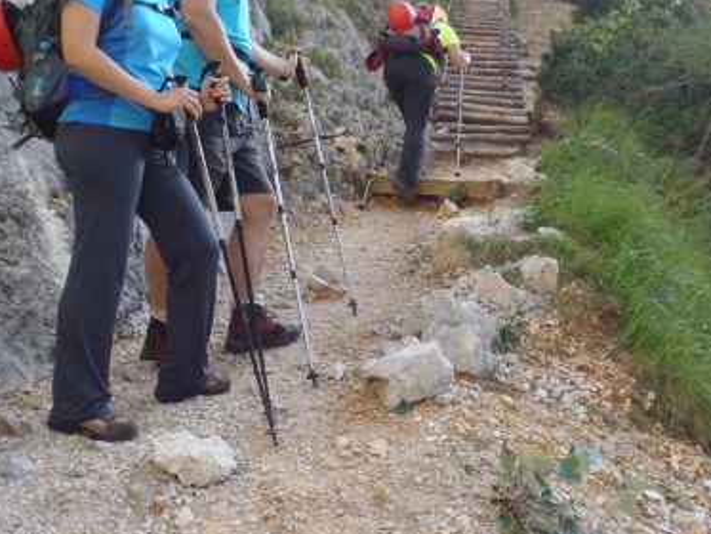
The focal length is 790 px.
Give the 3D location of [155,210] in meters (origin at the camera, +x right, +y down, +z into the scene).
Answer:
(-0.91, -0.26, 3.67)

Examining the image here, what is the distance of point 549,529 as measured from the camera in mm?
3159

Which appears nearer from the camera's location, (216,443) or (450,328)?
(216,443)

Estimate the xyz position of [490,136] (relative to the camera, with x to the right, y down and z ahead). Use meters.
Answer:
(1.98, -1.91, 11.29)

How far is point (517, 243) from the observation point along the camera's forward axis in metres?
5.93

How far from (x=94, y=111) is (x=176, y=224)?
0.64m

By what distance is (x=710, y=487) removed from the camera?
4109 mm

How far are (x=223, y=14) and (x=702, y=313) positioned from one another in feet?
13.0

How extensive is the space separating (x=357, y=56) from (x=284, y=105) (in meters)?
2.89

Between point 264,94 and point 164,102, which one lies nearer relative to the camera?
point 164,102

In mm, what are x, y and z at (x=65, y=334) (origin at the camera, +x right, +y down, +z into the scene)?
(-1204, 276, 3438)

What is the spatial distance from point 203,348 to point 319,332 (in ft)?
4.43

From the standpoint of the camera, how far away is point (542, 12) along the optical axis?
2338cm

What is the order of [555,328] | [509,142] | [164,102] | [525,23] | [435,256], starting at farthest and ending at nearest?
[525,23]
[509,142]
[435,256]
[555,328]
[164,102]

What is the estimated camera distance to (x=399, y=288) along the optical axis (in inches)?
241

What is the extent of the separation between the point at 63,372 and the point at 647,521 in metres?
2.67

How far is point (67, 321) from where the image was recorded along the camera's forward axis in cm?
342

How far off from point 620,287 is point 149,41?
366 cm

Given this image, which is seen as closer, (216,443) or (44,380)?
(216,443)

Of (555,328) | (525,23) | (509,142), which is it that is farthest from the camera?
(525,23)

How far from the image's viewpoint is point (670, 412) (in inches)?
185

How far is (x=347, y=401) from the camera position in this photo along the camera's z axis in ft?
13.5

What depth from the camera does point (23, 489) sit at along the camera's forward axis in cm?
323
